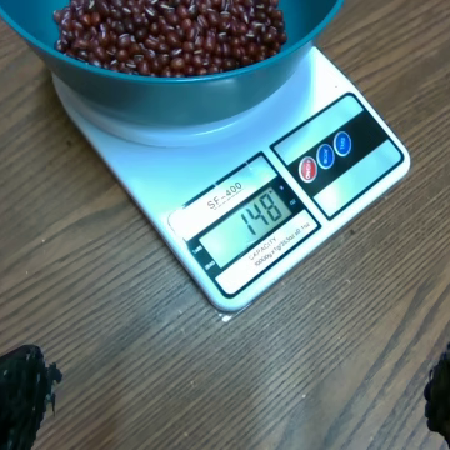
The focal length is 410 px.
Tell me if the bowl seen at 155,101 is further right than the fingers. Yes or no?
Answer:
no
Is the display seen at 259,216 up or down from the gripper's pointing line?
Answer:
Move down.
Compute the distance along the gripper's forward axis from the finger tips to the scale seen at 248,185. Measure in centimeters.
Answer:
Estimated 14.5 centimeters.
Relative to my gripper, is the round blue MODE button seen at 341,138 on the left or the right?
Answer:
Looks like right.
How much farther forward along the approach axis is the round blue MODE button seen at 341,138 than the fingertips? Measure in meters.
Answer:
0.174 meters along the approach axis.
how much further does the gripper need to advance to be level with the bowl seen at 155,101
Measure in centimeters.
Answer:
The bowl seen at 155,101: 10.4 centimeters.
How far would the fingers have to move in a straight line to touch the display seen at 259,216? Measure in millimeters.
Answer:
Close to 137 millimeters.
